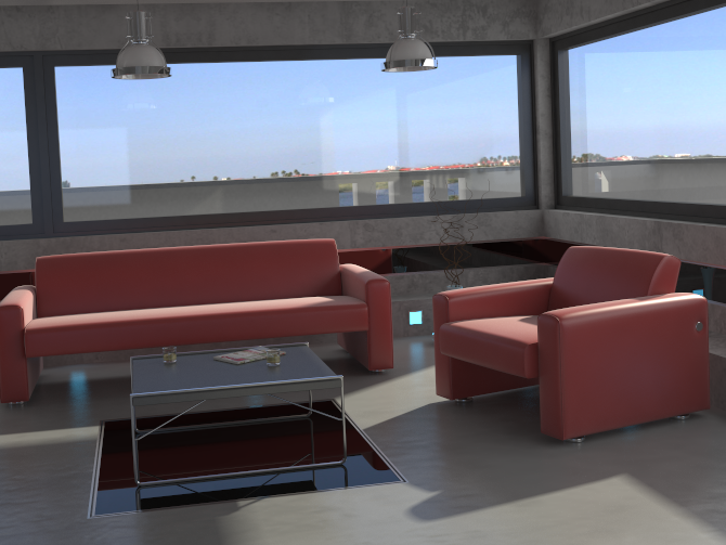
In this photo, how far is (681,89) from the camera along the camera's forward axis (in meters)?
6.62

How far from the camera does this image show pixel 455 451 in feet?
16.1

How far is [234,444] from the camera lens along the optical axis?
16.9 feet

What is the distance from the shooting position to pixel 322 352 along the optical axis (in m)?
7.49

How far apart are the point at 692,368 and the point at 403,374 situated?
2041 mm

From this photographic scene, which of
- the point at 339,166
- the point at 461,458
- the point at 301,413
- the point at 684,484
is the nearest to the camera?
the point at 684,484

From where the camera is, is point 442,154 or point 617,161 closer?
point 617,161

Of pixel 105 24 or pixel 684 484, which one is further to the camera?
pixel 105 24

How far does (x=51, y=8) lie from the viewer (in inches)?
291

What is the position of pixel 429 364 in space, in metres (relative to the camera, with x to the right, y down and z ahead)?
(0.47, 0.65, 6.92)

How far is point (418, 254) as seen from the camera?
8.30 metres

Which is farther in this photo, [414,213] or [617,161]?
[414,213]

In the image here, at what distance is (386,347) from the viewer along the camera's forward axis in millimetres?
6616

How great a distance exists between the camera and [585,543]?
372 centimetres

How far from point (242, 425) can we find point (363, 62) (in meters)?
3.83

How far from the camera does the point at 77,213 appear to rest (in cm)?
774

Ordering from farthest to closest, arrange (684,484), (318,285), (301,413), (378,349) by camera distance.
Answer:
(318,285) > (378,349) > (301,413) > (684,484)

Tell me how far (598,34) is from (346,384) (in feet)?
11.4

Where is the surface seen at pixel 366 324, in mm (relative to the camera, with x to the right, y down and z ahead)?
(23, 347, 6495)

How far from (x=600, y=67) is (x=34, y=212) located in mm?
4690

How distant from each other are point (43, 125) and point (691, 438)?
5.31 m

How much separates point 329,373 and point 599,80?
4099 mm

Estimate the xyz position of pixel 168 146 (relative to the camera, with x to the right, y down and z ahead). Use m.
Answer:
(-1.61, -1.04, 7.86)
